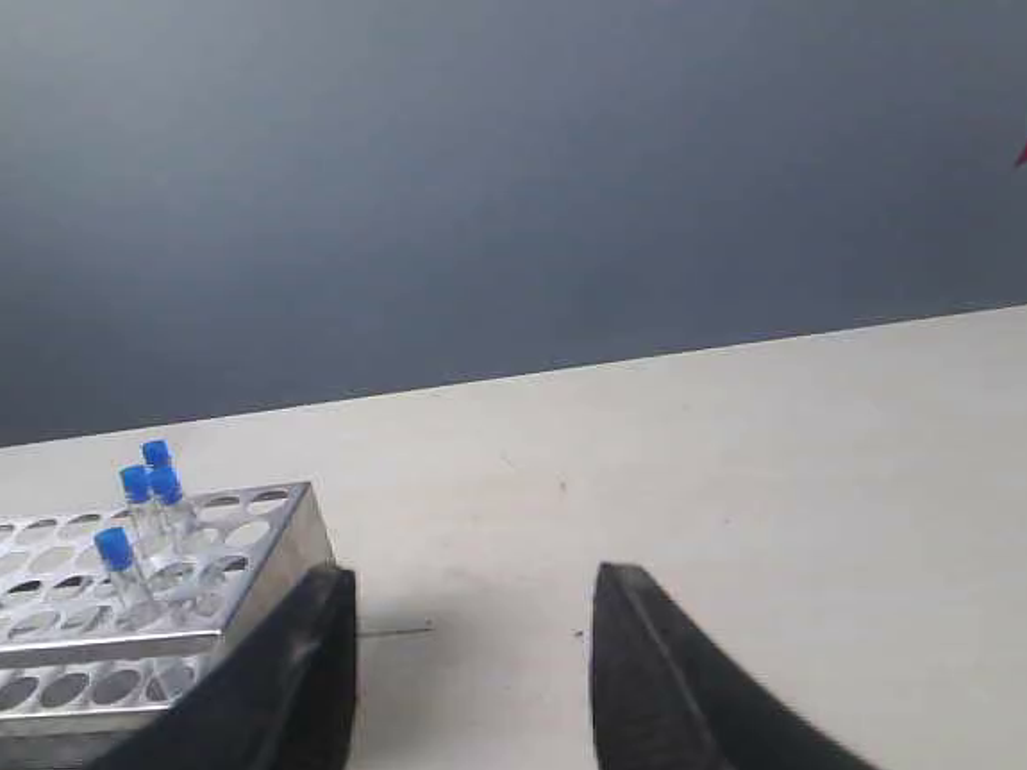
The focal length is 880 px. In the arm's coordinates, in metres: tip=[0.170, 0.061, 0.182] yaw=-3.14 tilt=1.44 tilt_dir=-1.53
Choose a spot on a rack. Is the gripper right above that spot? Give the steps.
Rack: pixel (91, 626)
Where the gripper would land: below the image
Offset right in the image ~ -0.197 m
Offset up in the image ~ 0.189 m
Image right, in the arm's axes = (cos(yaw), sin(yaw)) = (cos(-3.14), sin(-3.14)) = (-1.000, -0.002)
Image up, in the arm's axes = (-sin(yaw), cos(yaw)) = (0.002, -1.000)
Move = offset right * image right + offset up * image up = -0.197 * (-1.000, -0.002) + 0.189 * (0.002, -1.000) = (0.197, -0.189) m
Target = tip + move = (0.170, 0.061) + (0.197, -0.189) = (0.367, -0.128) m
Length of the move = sqrt(0.197**2 + (-0.189)**2) = 0.273 m
Lined up (within 0.02 m)? 0.273 >= 0.02, so no
